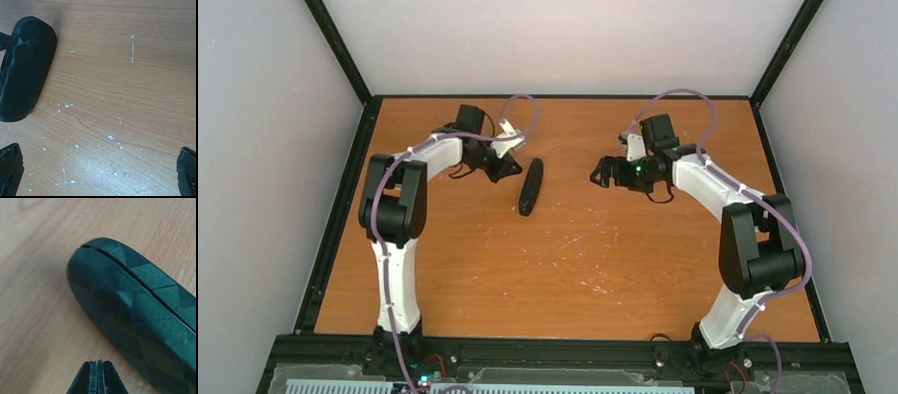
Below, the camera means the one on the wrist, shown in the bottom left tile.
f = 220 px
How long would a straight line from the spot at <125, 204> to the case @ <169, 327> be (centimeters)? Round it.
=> 12 cm
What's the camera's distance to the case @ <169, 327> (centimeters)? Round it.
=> 9 cm
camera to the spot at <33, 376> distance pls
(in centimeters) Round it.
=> 13 cm
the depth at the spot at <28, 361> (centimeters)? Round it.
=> 13 cm
